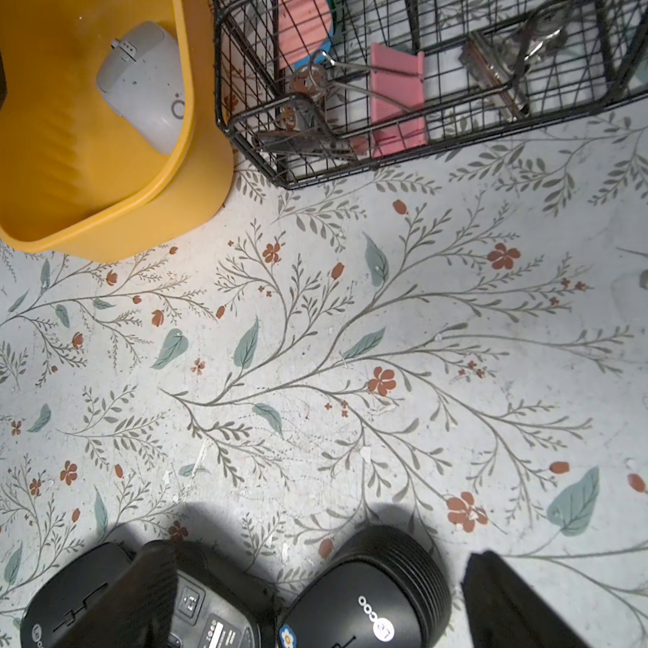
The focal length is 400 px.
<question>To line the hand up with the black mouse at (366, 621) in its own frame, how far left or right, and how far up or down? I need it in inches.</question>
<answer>Right: 0.8 inches, down: 4.2 inches</answer>
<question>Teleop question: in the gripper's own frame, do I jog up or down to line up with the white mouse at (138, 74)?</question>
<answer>Up</answer>
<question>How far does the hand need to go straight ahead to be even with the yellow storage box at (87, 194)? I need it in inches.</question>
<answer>10.6 inches</answer>
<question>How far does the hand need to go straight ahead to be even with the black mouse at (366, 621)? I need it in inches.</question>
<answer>2.0 inches</answer>
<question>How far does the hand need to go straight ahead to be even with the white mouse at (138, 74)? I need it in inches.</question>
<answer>9.7 inches</answer>
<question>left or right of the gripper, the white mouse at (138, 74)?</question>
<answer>Left</answer>
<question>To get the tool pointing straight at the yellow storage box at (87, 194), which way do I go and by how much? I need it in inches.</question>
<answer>Left: 7.5 inches, up: 1.8 inches</answer>
